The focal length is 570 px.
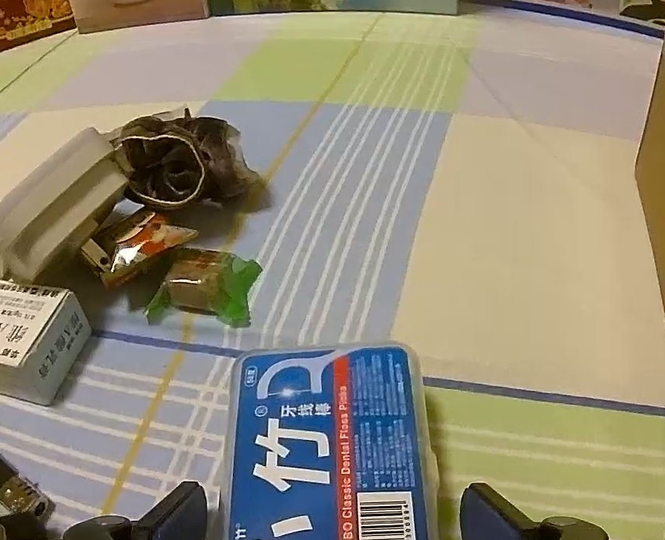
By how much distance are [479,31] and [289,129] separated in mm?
184

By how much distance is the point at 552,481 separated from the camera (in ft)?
0.517

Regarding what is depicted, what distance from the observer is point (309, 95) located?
1.091ft

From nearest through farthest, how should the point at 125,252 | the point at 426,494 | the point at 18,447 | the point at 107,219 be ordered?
the point at 426,494, the point at 18,447, the point at 125,252, the point at 107,219

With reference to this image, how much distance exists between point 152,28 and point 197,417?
39.2 centimetres

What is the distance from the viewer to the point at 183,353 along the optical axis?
205 mm

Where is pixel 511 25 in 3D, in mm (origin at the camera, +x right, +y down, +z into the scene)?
(134, -191, 400)

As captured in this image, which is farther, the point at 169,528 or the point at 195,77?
the point at 195,77

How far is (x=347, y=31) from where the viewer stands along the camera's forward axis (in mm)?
400

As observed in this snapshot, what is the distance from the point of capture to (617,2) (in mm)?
392

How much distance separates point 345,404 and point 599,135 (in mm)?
234

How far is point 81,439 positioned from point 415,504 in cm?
12.5

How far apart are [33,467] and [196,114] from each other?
0.225 meters

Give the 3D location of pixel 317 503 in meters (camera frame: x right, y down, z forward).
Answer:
(-0.003, 0.050, 0.118)

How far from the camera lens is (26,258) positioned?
0.631ft

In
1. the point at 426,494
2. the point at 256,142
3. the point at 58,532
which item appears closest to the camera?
the point at 426,494

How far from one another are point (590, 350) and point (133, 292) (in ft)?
0.589

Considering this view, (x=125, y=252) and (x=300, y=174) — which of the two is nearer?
(x=125, y=252)

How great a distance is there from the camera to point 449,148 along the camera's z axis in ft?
0.929

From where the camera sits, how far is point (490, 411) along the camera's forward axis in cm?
17.7

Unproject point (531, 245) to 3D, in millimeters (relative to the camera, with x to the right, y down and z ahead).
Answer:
(82, -12, 230)

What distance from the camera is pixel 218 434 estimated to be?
7.08 inches

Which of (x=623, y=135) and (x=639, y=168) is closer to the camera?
(x=639, y=168)
